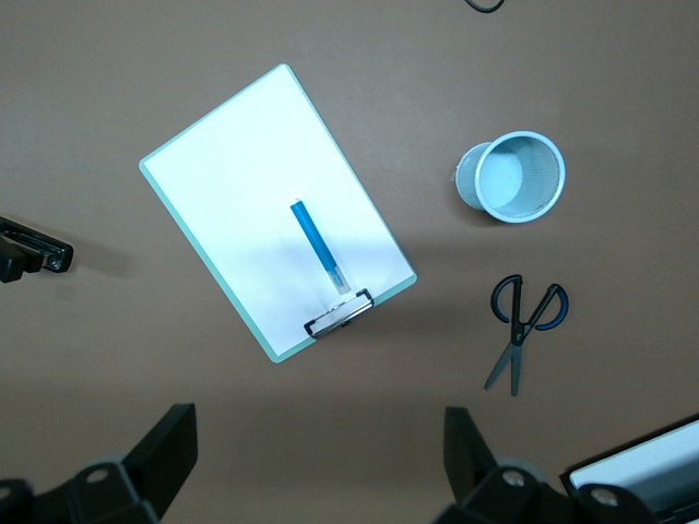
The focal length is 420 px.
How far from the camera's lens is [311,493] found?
59.9 cm

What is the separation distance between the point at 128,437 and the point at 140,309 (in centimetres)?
19.1

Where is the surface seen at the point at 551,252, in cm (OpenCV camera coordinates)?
(25.0, -1.4, 53.0)

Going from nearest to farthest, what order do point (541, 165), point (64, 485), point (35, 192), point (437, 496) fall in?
point (64, 485) → point (541, 165) → point (35, 192) → point (437, 496)

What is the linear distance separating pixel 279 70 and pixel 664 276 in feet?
1.78

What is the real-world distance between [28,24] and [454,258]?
1.914 feet

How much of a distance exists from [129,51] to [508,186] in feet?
1.58

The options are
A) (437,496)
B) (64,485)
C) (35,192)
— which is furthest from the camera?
(437,496)

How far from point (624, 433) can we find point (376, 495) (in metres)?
0.35

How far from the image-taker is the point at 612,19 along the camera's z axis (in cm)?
48.0

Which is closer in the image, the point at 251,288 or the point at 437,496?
the point at 251,288

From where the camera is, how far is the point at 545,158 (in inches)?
17.17

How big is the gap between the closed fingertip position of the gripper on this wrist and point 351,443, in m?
0.46

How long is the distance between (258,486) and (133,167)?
466mm

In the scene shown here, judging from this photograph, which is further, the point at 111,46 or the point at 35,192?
the point at 35,192

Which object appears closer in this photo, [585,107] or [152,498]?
[152,498]

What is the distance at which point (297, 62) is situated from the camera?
498 millimetres

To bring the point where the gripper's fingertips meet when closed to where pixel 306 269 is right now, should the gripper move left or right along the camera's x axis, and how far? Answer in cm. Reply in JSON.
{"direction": "left", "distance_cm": 4.7}

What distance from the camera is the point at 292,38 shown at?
49.4cm

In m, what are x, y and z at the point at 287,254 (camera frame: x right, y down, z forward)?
(-0.081, -0.011, 0.536)

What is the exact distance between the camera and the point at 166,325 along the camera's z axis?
56.1 cm

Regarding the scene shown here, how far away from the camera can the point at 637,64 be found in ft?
1.60

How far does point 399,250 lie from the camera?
0.53m

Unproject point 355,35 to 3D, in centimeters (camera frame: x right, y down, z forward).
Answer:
(0.4, -26.7, 49.1)

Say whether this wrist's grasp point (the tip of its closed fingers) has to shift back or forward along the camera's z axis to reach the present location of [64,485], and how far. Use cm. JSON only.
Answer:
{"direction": "back", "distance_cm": 6.1}

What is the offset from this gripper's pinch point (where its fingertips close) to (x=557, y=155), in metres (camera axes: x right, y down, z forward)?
(0.214, -0.167, 0.252)

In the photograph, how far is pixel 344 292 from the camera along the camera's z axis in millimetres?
541
